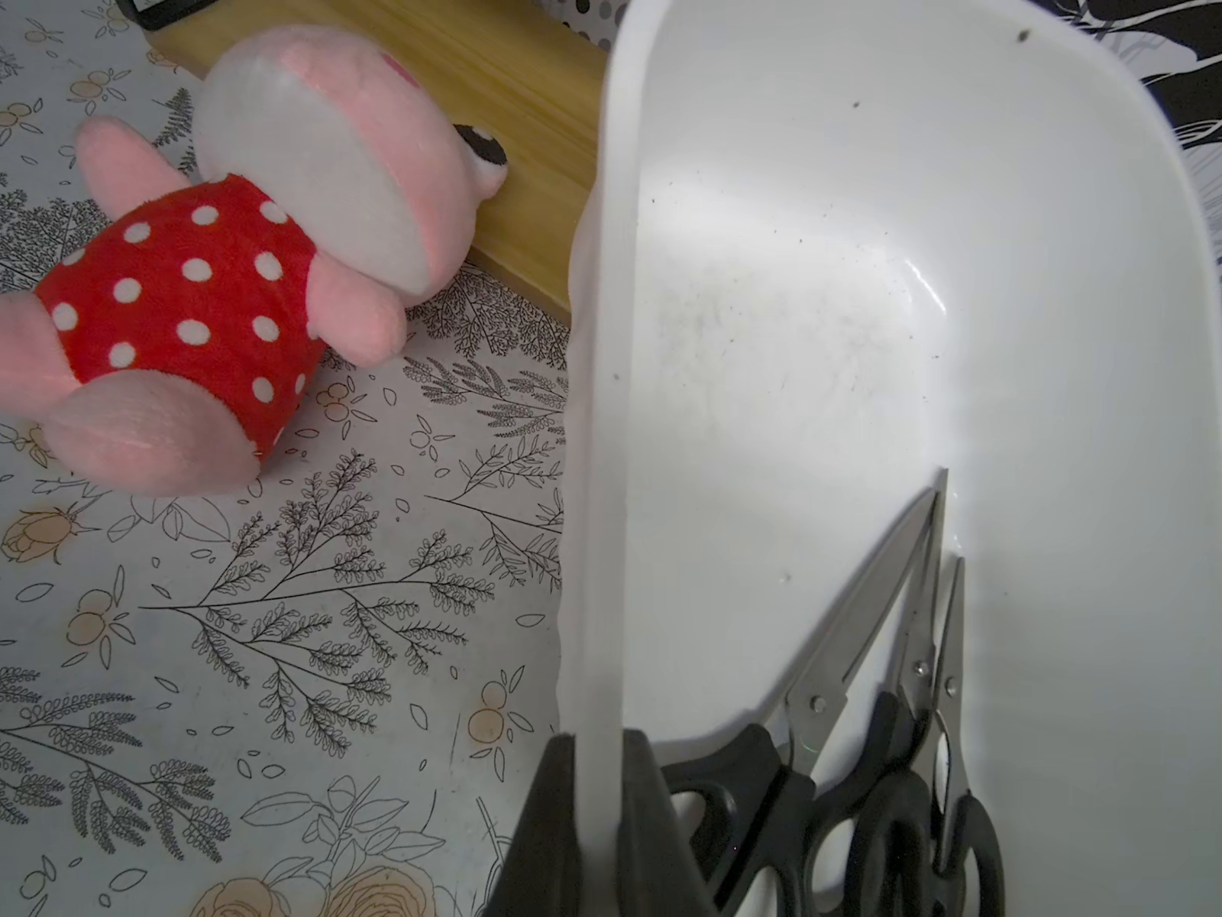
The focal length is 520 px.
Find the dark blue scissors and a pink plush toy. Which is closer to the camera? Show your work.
Dark blue scissors: pixel (765, 826), depth ≈ 12.7 cm
Pink plush toy: pixel (160, 348), depth ≈ 15.1 cm
Comparison: 12.7 < 15.1
Answer: dark blue scissors
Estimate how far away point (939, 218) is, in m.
0.157
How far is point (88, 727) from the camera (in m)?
0.161
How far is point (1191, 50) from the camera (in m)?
0.301
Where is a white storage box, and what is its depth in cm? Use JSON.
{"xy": [893, 269], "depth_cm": 16.8}
